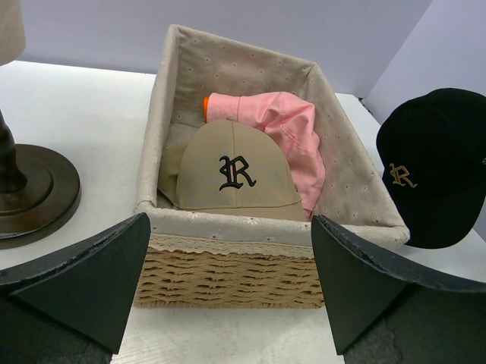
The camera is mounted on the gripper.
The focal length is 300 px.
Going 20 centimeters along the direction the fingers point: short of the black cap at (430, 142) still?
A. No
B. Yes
B
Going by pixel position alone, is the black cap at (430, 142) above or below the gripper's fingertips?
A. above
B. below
A
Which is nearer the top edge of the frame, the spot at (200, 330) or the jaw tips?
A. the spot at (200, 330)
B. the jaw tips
B
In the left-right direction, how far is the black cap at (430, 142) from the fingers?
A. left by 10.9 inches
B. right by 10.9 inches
B
